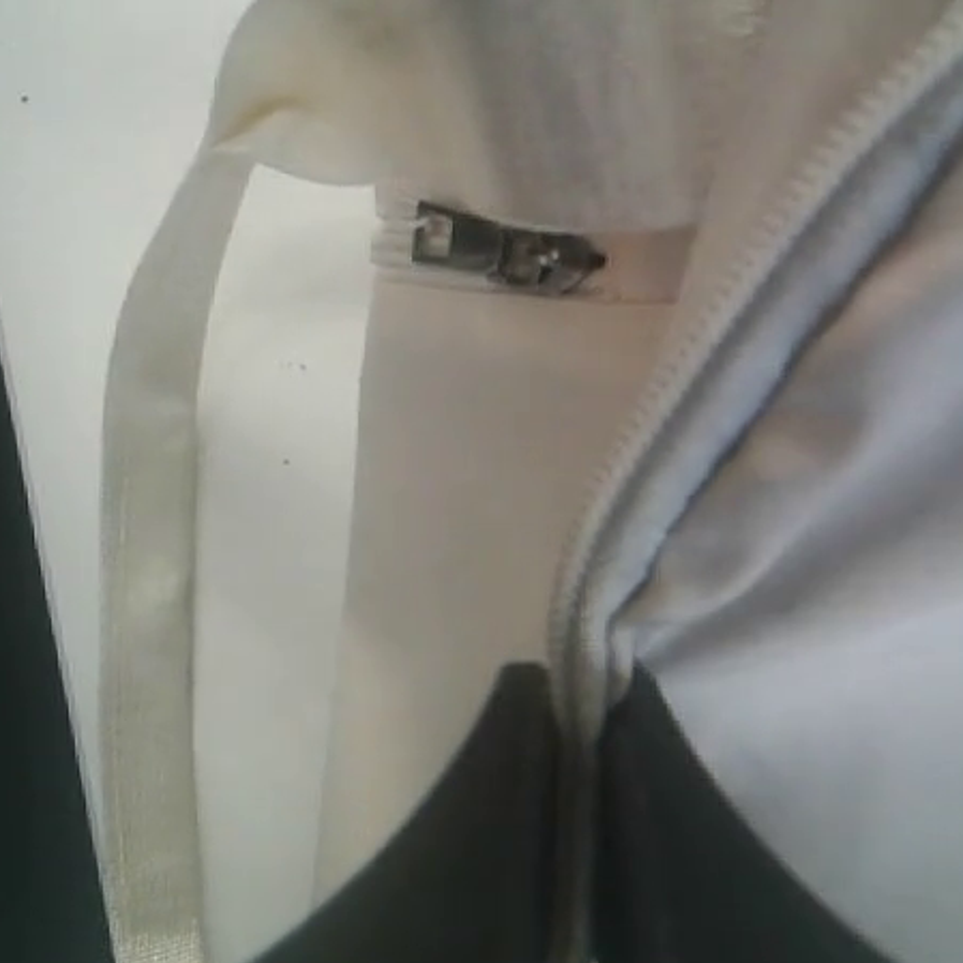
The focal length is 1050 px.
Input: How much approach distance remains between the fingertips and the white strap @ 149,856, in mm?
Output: Roughly 95 mm
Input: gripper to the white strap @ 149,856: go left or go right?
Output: Left
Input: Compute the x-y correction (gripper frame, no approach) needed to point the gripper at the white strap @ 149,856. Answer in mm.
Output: Left: 96 mm and down: 95 mm
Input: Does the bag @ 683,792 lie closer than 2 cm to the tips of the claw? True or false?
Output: False
